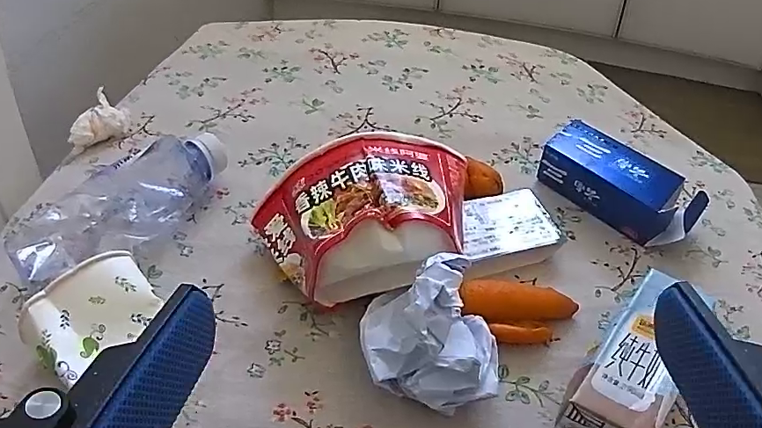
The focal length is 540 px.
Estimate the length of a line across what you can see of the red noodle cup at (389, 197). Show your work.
True span ≈ 13.4 cm
Edge pixels: (281, 269), (457, 153)
Span in the image = √((457 − 281)² + (269 − 153)²) = 211 px
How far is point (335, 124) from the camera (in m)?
0.459
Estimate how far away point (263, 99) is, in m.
0.480
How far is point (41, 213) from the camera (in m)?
0.328
